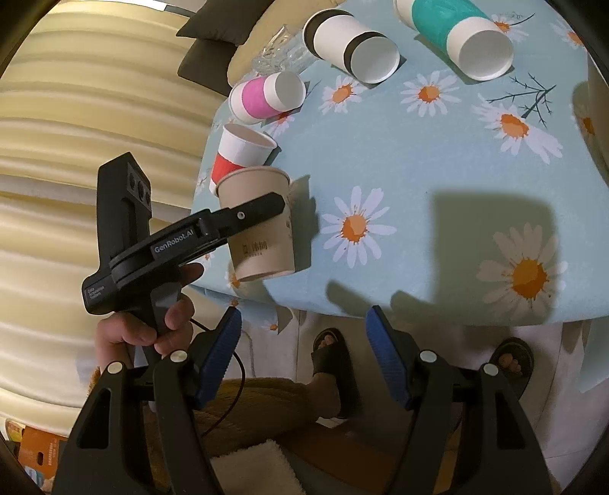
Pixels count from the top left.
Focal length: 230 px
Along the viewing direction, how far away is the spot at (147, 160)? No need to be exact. ~80 cm
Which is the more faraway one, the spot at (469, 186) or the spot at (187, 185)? The spot at (187, 185)
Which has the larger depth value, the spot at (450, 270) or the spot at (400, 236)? The spot at (400, 236)
